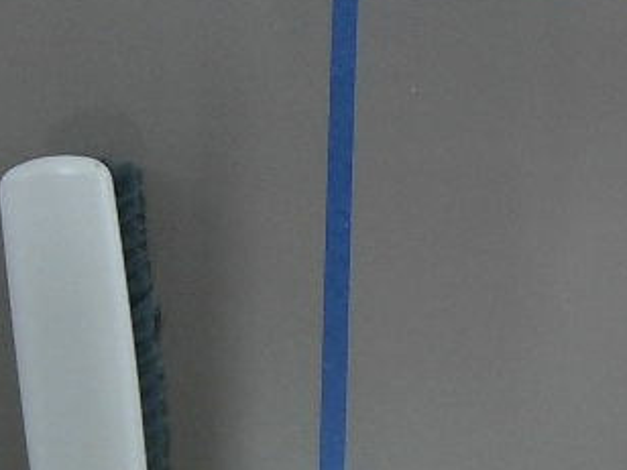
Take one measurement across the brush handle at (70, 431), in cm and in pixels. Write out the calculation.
Physical size ~ 3.7 cm
Edge pixels: (27, 436), (141, 423)
Apparent size = sqrt((141 - 27)**2 + (436 - 423)**2) = 115 px
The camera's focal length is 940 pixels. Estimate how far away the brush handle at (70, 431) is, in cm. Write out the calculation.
Distance from the camera = focal length * physical size / apparent size = 940 * 3.7 / 115 = 30.2 cm
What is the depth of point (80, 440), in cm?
31.4
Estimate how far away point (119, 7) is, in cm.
37.1
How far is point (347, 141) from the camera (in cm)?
37.1
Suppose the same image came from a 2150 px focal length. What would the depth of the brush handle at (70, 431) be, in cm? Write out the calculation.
Distance from the camera = focal length * physical size / apparent size = 2150 * 3.7 / 115 = 69.2 cm
